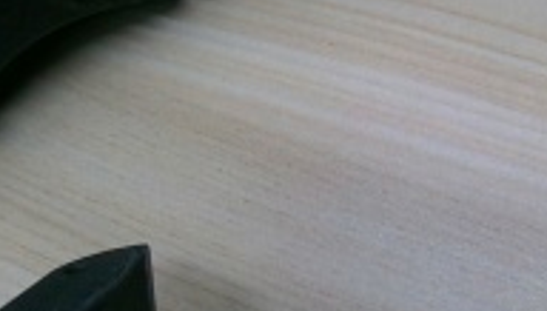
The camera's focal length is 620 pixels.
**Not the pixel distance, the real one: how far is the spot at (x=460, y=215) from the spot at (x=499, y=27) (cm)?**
My estimate is 4.6 cm.

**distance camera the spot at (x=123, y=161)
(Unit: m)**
The camera is 0.125 m from the spot at (x=123, y=161).

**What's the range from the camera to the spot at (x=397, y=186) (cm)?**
It's about 11.2 cm away.

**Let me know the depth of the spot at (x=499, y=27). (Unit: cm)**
Close to 12.8 cm.

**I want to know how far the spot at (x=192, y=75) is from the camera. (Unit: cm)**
I'd say 13.4 cm.

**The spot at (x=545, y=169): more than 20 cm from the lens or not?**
no

